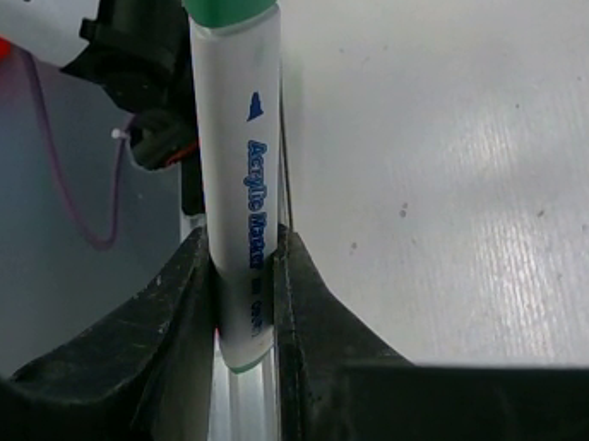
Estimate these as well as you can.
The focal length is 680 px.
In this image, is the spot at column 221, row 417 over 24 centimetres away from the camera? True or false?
true
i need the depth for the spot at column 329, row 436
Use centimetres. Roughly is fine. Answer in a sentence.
Measured from the camera, the spot at column 329, row 436 is 4 centimetres away.
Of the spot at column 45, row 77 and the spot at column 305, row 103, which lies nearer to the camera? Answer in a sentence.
Comparing the spot at column 45, row 77 with the spot at column 305, row 103, the nearer to the camera is the spot at column 305, row 103.
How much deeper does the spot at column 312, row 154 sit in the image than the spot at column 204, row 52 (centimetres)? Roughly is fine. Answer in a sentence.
The additional distance from the camera to the spot at column 312, row 154, beyond the spot at column 204, row 52, is 40 centimetres.
